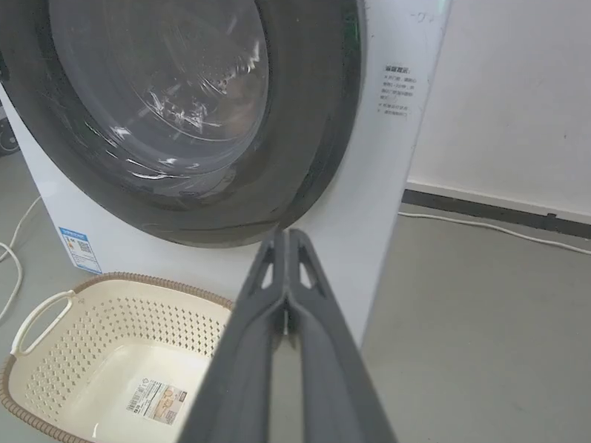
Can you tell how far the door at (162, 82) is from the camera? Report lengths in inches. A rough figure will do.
20 in.
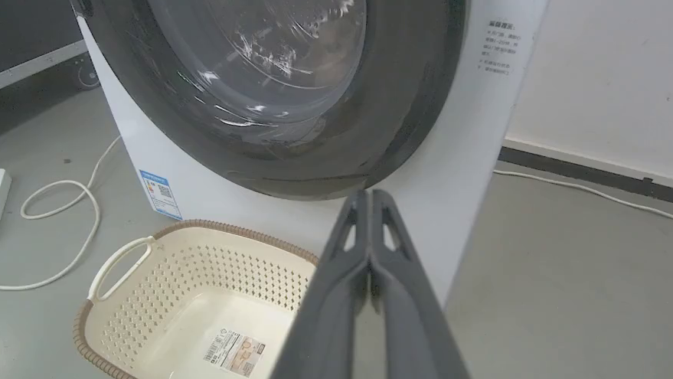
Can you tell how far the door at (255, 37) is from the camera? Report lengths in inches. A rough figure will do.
21 in.
